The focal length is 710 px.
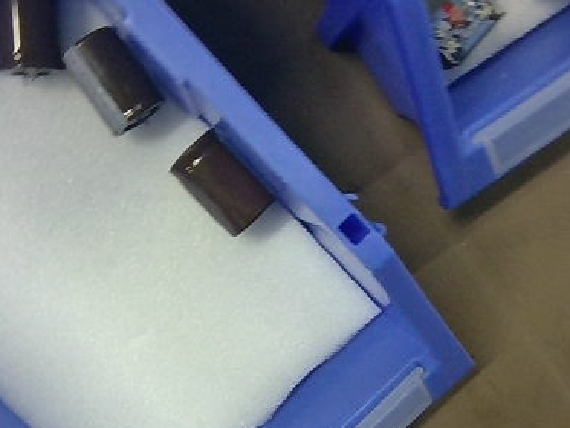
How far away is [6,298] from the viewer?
0.359 metres

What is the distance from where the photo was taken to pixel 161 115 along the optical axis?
0.357 m

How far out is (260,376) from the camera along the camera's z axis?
36.6 centimetres

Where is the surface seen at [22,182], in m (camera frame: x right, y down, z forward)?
(-0.132, -0.016, 0.355)

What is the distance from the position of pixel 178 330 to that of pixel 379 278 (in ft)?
0.473

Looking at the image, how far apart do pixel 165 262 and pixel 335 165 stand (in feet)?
0.349

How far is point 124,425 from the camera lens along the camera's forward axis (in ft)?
1.198

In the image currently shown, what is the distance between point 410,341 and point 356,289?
44mm

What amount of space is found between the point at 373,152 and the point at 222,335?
0.130 meters

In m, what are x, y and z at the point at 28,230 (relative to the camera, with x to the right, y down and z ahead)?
(-0.131, 0.008, 0.357)

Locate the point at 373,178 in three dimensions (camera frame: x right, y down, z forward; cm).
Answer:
(4.9, -2.0, 39.3)

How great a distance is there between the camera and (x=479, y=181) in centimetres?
33.6

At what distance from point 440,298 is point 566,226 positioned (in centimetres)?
8.1

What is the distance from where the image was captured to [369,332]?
1.199ft

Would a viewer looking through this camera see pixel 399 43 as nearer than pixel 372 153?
Yes

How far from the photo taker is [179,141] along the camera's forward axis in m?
0.359

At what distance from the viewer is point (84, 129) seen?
0.354m

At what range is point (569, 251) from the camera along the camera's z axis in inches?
15.83

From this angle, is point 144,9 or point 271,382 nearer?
point 144,9

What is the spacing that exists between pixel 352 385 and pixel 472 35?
17.3cm
